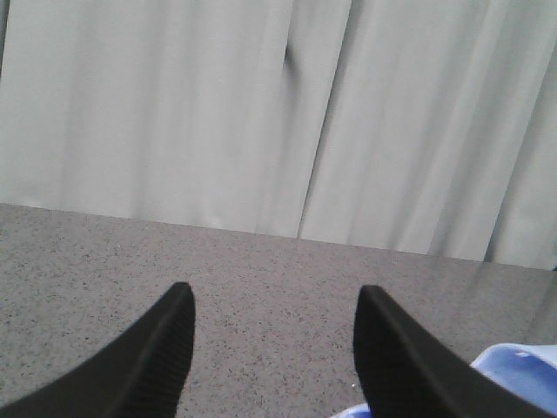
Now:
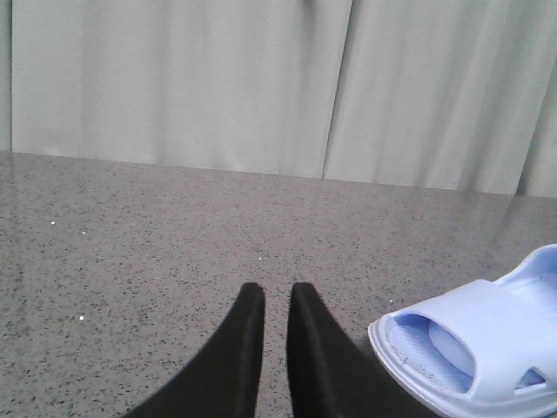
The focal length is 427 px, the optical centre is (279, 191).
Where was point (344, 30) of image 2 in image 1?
[325, 101]
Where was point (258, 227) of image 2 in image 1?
[229, 296]
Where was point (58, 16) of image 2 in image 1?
[47, 76]
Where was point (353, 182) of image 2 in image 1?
[328, 243]
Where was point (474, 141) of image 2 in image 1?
[445, 209]
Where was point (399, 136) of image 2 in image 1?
[374, 200]
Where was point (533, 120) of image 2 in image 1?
[502, 192]
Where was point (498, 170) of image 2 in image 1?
[467, 237]
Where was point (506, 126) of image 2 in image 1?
[476, 196]
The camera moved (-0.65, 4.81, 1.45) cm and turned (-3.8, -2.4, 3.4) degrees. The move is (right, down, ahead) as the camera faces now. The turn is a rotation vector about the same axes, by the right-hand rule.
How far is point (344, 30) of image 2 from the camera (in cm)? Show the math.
Same point in image 1: (325, 101)
Lens distortion: small
Without the rotation = (325, 101) rotated by (3.8, 2.4, -3.4) degrees = (338, 67)
Parallax in y = 67 - 30 = 37 px
Pixels from centre = 67 - 191 = -124 px
Depth = (focal length * move down - pixels from centre * move ahead) / parallax = (427 * 4.81 - (-124) * 1.45) / 37 = (2053.87 - (-179.8)) / 37 = 2233.67 / 37 = 60.4 cm
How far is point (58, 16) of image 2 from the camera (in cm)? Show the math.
Same point in image 1: (47, 76)
Lens distortion: small
Without the rotation = (47, 76) rotated by (3.8, 2.4, -3.4) degrees = (58, 61)
Parallax in y = 61 - 16 = 45 px
Pixels from centre = 61 - 191 = -130 px
Depth = (focal length * move down - pixels from centre * move ahead) / parallax = (427 * 4.81 - (-130) * 1.45) / 45 = (2053.87 - (-188.5)) / 45 = 2242.37 / 45 = 49.8 cm
